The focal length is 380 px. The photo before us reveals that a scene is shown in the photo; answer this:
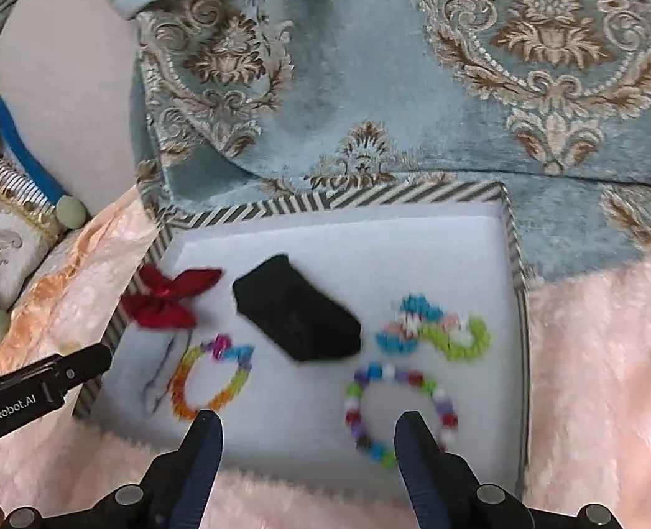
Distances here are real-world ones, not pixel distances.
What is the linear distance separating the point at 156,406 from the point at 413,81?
34.1cm

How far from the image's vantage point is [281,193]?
38.4 cm

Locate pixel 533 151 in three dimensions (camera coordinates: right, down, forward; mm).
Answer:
(168, -97, 271)

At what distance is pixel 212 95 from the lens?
36.3 cm

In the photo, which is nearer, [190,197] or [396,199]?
[396,199]

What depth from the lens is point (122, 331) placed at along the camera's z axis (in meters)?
0.318

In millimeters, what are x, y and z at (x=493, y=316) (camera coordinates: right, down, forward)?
(111, 31, 235)

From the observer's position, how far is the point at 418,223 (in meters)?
0.312

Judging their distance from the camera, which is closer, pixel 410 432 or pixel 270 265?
pixel 410 432

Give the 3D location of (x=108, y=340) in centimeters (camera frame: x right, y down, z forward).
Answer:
(-19.7, 6.4, 30.3)

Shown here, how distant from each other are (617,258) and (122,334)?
1.376ft

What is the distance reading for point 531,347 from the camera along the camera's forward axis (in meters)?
0.211

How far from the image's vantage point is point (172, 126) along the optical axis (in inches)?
15.15

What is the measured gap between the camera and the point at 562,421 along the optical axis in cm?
16.6

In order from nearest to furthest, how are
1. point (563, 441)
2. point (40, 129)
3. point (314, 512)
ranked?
point (563, 441), point (314, 512), point (40, 129)

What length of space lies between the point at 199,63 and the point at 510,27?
293 millimetres

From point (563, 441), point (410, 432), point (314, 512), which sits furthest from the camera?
point (314, 512)

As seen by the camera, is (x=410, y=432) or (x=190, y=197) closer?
(x=410, y=432)

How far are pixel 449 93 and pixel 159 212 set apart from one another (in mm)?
352

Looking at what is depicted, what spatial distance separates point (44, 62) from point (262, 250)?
0.545 meters

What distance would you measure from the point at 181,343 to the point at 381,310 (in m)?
0.163

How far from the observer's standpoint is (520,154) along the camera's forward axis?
0.909 feet

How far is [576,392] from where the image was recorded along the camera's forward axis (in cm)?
17.2
